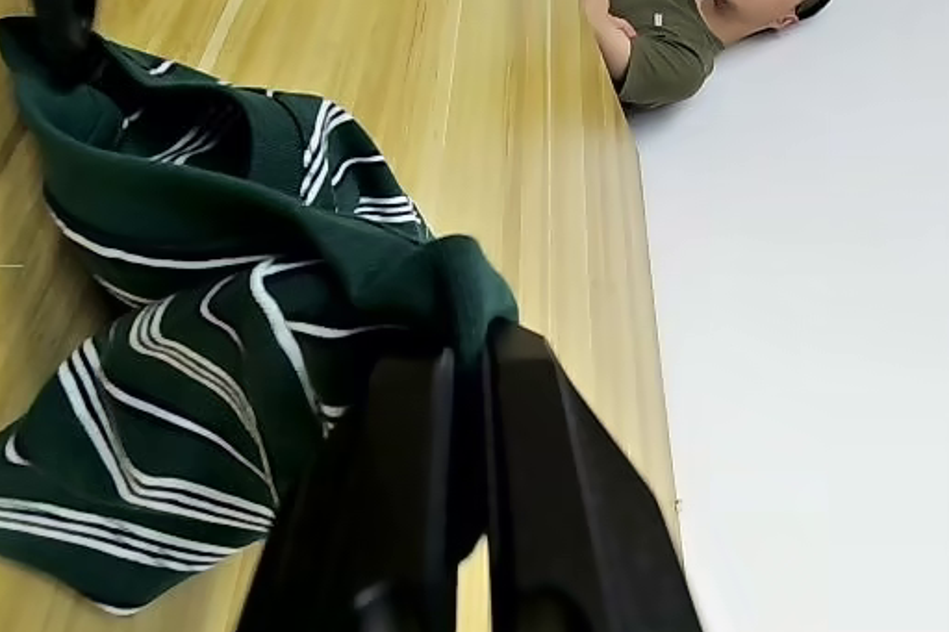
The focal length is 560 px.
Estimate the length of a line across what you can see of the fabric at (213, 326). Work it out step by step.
True size ≈ 15.4 cm
Endpoints: (138, 608), (276, 92)
Size in pixels = √((276 - 138)² + (608 - 92)²) = 534 px
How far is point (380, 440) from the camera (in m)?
0.067
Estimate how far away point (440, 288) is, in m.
0.090
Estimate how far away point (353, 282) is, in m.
0.098
